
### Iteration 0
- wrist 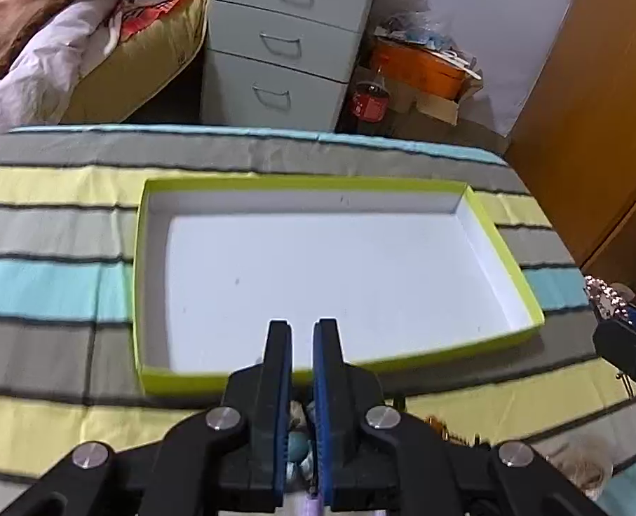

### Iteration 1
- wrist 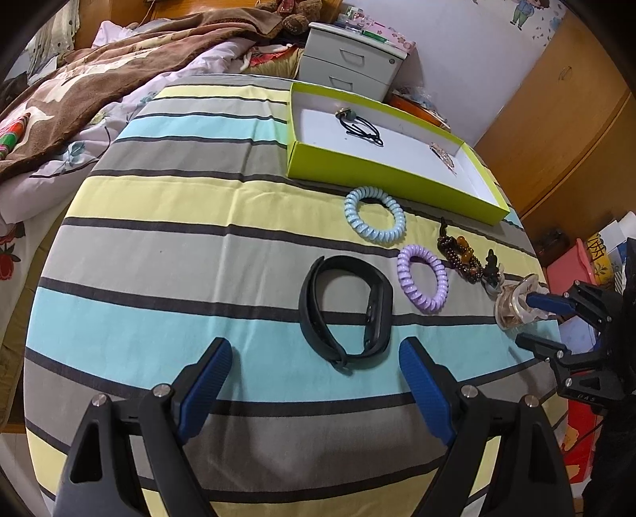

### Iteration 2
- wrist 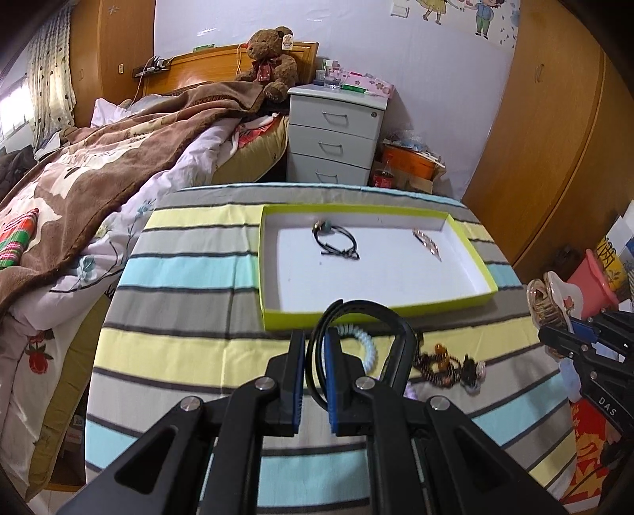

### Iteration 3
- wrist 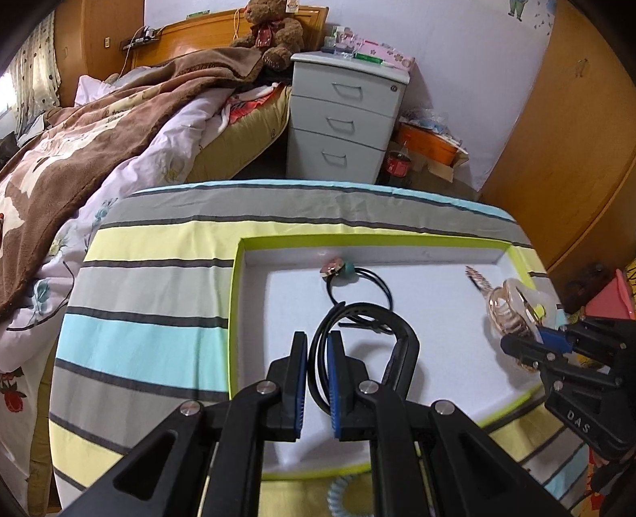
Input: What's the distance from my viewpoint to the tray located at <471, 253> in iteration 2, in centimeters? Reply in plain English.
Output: The camera sees the tray located at <471, 253> in iteration 2 at a depth of 28.6 centimetres.
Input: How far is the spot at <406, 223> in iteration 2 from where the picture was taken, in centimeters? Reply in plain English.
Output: The spot at <406, 223> in iteration 2 sits 33.3 centimetres from the camera.
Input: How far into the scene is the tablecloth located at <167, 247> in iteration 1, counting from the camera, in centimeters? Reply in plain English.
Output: Measured from the camera, the tablecloth located at <167, 247> in iteration 1 is 13.0 centimetres away.
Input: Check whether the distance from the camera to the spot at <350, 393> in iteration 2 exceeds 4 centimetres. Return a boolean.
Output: True
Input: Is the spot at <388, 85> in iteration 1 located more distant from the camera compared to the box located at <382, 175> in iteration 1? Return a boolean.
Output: True
